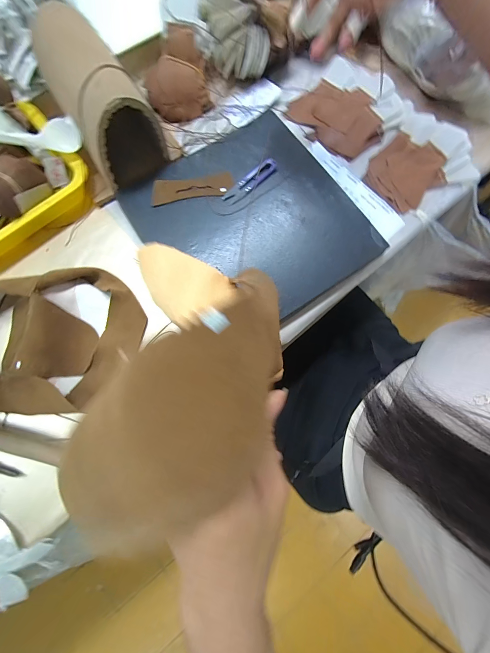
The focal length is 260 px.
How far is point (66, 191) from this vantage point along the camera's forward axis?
385mm

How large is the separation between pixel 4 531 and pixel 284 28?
82.7 centimetres

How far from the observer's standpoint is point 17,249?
40.9 cm

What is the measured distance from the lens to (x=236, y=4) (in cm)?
41.3

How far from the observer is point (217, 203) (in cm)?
40.2

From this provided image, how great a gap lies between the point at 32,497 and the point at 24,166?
17.64 inches

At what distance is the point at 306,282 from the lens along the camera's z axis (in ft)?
1.253

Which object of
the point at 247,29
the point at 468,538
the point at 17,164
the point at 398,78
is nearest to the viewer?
the point at 468,538

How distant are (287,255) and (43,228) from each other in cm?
38.9

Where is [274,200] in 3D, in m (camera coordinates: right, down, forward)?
(0.047, -0.198, 0.405)

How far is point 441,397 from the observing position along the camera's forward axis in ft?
0.681

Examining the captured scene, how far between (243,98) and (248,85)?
0.095 feet

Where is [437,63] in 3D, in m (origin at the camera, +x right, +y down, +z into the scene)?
(0.325, -0.444, 0.436)

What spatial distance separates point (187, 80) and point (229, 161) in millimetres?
153

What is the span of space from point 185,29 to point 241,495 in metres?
0.608

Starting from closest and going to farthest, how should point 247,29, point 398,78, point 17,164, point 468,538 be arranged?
point 468,538 → point 17,164 → point 247,29 → point 398,78

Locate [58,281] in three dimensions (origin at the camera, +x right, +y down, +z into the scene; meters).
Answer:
(-0.261, -0.062, 0.362)

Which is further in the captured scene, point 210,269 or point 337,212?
point 337,212

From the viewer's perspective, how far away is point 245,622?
13.5cm

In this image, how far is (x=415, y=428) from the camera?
0.684 feet

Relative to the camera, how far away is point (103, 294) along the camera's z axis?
1.262 ft

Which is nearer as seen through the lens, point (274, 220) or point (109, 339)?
point (109, 339)
